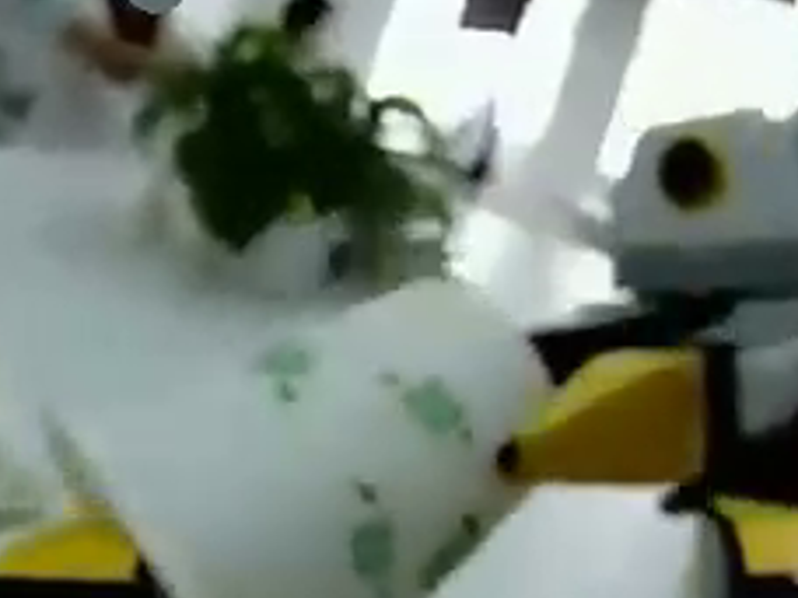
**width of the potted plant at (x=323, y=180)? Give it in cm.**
Best guess: 25.7 cm.

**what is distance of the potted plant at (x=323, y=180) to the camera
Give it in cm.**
Maybe 83.2 cm.

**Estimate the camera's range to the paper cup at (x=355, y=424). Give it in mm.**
Its depth is about 123 mm.

